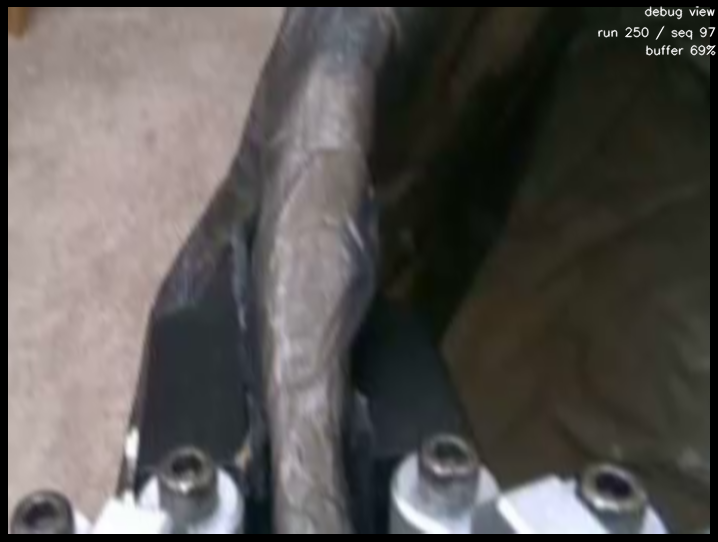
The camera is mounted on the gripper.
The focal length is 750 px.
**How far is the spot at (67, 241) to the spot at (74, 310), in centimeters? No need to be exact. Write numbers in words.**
nine centimetres

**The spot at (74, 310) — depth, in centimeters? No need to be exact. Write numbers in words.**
seventy-seven centimetres

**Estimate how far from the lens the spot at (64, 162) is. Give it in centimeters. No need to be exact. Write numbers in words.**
ninety-two centimetres

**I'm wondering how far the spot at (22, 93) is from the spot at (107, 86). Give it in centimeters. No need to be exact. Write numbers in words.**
twelve centimetres

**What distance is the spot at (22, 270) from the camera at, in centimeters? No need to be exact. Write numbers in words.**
seventy-nine centimetres

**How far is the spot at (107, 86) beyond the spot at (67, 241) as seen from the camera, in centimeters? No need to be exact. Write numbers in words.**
twenty-two centimetres

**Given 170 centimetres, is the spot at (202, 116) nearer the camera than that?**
yep

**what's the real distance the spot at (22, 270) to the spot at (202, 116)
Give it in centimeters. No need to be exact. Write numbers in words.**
thirty-three centimetres

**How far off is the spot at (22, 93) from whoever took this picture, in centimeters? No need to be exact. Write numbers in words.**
one hundred centimetres

